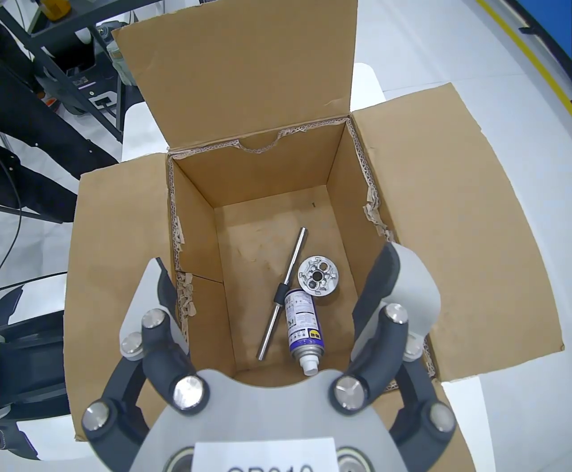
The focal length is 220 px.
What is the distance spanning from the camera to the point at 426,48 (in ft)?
4.190

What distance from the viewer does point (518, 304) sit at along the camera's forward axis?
17.9 centimetres

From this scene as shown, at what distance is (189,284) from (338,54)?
0.295m

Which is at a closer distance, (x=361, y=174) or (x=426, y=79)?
(x=361, y=174)

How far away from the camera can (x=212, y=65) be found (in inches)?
8.12

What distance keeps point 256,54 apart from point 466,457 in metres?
0.398

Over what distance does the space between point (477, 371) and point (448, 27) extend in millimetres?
2188

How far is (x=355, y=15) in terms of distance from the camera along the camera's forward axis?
190 mm

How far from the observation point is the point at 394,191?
0.742ft

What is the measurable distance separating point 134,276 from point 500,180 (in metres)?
0.384

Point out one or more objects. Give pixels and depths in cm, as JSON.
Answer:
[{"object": "blue-and-white cylindrical spray can", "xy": [300, 323], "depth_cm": 27.5}, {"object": "round grey metal disc", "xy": [317, 274], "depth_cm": 31.0}, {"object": "slim silver metal rod", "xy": [283, 293], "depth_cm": 34.2}]

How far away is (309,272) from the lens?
1.022ft

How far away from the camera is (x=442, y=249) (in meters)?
0.204

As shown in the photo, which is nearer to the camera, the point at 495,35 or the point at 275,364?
the point at 275,364

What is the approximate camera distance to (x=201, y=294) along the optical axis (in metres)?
0.272

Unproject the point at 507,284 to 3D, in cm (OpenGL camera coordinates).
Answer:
(20.7, -4.4, -18.5)

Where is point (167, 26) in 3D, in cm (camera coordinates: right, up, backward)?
(-10.3, 18.8, -17.7)

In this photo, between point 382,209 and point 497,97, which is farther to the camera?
point 497,97
